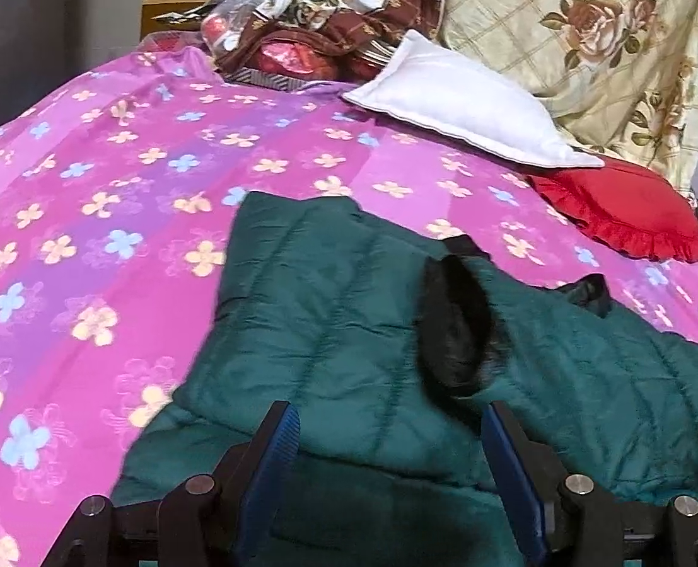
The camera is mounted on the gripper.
**Which object, the surface at (263,126) or the surface at (311,368), has more distance to the camera?**
The surface at (263,126)

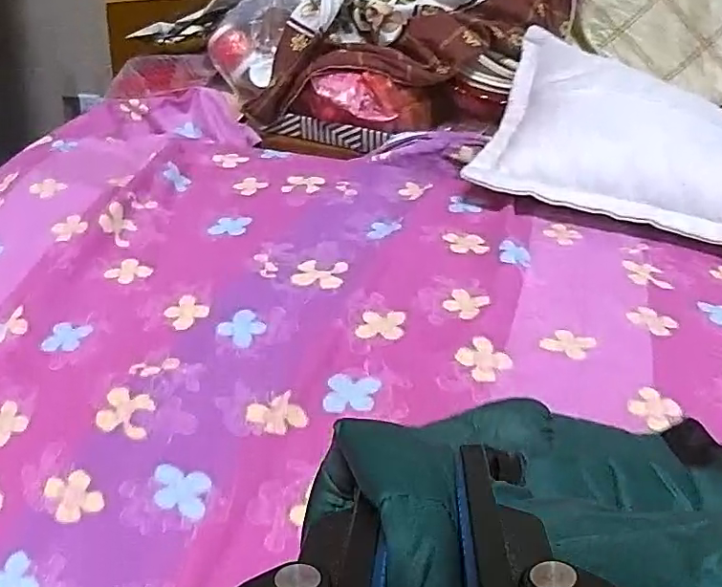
**Which object, the pink flowered sheet at pixel (119,360) or the white pillow at pixel (639,148), has more distance to the camera?**
The white pillow

